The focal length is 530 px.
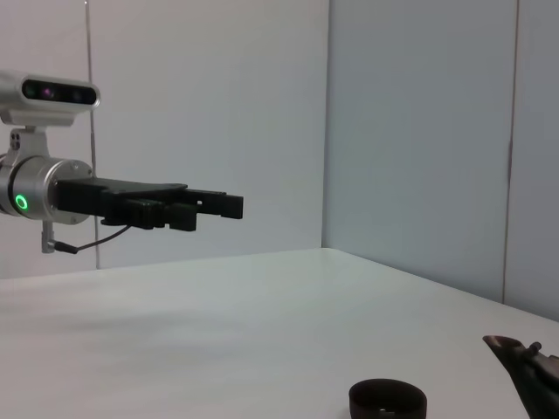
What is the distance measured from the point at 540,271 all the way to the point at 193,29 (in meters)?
0.587

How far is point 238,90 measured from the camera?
2.819 ft

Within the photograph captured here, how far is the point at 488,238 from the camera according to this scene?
2.250 feet

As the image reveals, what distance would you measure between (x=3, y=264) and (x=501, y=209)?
0.662 m

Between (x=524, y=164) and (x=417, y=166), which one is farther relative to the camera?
(x=417, y=166)

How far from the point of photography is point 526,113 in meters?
0.627

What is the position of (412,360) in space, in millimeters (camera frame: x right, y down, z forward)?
(115, 136, 482)

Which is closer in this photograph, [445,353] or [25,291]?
[445,353]

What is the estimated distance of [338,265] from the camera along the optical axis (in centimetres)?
85.0

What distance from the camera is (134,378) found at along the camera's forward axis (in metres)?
0.436

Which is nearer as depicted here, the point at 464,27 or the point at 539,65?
the point at 539,65

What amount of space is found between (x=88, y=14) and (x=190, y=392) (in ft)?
1.816

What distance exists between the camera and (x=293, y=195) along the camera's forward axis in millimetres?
943

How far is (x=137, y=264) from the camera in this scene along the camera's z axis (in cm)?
82.2

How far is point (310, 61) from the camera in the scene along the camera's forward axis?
36.13 inches

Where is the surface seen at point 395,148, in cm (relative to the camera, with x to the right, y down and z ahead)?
(17.0, -9.6, 81.8)

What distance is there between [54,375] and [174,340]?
0.376 feet

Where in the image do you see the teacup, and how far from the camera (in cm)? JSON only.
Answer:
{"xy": [387, 400], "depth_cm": 37.0}
